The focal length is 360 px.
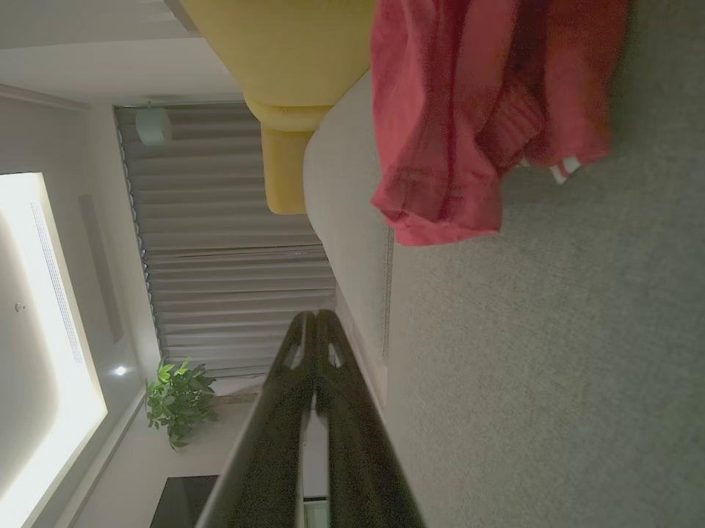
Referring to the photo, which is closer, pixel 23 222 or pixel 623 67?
pixel 623 67

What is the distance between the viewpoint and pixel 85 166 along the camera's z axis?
10.376 feet

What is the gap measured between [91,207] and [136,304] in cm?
109.2

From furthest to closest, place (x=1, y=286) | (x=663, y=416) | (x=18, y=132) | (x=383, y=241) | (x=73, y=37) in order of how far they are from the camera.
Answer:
1. (x=18, y=132)
2. (x=1, y=286)
3. (x=73, y=37)
4. (x=383, y=241)
5. (x=663, y=416)

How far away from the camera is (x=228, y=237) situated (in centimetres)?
368.6

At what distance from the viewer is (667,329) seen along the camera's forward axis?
11.8 centimetres

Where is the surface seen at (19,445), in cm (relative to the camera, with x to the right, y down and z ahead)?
(-229.6, 125.0, 211.6)

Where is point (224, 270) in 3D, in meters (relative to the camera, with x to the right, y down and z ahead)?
(-1.374, 0.073, 3.773)

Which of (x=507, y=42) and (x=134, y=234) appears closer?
(x=507, y=42)

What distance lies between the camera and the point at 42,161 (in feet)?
8.45

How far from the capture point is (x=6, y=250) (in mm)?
2191

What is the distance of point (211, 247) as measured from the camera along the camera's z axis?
12.087 ft

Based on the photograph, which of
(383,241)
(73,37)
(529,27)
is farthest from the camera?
(73,37)

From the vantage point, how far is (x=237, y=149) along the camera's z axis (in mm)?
3479

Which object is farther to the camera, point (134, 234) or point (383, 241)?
point (134, 234)

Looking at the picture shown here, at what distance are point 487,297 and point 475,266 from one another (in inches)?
0.83

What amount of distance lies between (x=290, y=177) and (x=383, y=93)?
2.71 m

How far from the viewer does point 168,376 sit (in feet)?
10.64

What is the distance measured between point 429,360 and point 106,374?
398.8cm

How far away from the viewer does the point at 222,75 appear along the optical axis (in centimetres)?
228.0

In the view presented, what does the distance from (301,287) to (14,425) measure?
8.762ft

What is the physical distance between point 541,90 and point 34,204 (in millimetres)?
3397

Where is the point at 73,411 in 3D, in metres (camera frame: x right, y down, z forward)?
(-2.362, 1.251, 2.715)
